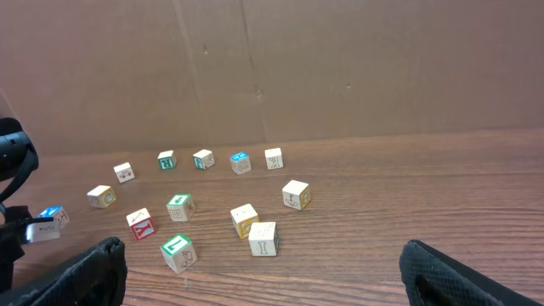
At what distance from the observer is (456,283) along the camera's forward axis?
2.72 inches

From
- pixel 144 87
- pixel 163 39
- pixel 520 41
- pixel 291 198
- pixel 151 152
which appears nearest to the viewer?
pixel 291 198

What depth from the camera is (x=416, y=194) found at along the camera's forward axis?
1.303ft

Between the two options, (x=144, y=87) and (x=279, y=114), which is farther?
(x=144, y=87)

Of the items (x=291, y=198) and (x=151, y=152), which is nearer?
(x=291, y=198)

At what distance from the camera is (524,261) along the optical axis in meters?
0.276

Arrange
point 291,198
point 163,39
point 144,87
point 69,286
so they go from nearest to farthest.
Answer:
point 69,286, point 291,198, point 163,39, point 144,87

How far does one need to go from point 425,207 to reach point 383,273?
0.130 metres

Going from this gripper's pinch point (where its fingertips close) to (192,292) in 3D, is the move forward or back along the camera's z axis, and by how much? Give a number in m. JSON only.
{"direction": "forward", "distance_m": 0.210}

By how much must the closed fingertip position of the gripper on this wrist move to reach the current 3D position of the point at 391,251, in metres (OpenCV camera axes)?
(0.140, 0.079, 0.219)

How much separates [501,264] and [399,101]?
13.88 inches

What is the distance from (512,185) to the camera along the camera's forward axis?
381 mm

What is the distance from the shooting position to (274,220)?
1.300 ft

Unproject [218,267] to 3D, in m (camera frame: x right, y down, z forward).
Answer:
(-0.063, 0.140, 0.334)

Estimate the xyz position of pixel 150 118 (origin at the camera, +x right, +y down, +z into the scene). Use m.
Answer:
(-0.304, -0.085, 0.703)

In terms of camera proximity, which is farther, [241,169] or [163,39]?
[163,39]

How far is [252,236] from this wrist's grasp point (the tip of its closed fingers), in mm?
245

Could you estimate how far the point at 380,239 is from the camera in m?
0.332

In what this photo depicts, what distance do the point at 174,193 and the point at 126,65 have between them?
1.176 ft

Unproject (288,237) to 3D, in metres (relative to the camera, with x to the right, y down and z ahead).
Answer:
(0.025, 0.112, 0.360)

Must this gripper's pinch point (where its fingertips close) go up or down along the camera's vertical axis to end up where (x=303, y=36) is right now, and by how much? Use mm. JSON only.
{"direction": "up", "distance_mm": 260}

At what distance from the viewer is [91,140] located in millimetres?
783

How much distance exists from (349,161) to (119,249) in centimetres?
46.7

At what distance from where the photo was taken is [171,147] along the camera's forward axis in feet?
2.385

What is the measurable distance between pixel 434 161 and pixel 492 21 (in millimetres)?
257

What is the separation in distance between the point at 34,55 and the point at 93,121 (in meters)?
0.209

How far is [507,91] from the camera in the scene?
1.656 ft
